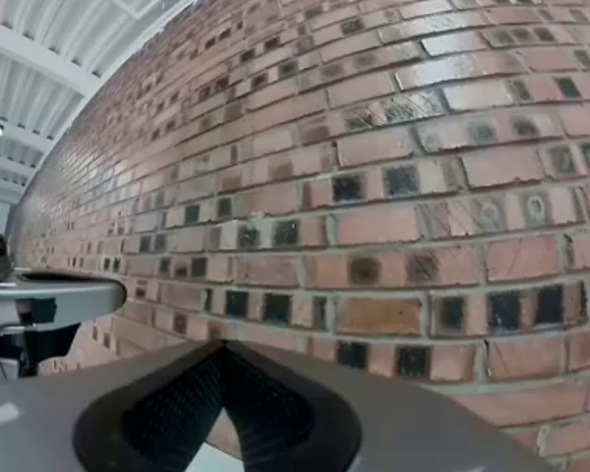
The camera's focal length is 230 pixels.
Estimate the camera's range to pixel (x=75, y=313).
~11.0 cm
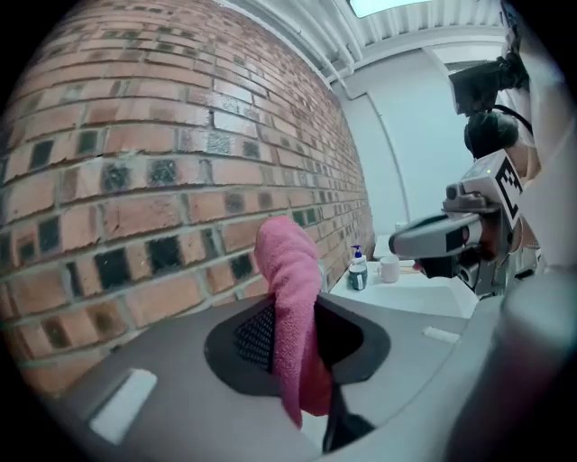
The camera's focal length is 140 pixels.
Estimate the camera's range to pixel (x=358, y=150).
~127.9 cm
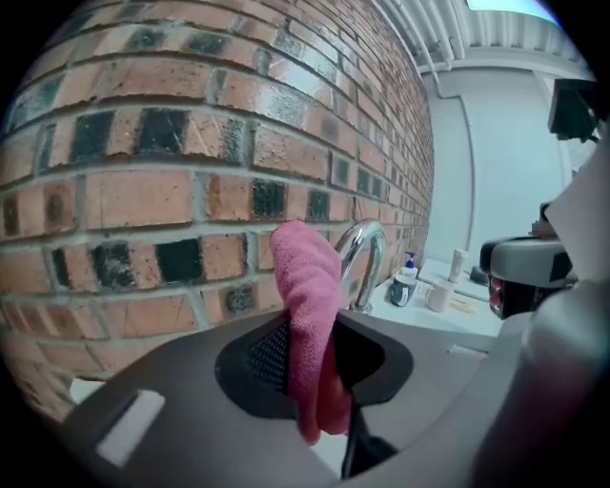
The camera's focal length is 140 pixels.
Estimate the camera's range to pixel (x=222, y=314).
~15.2 cm
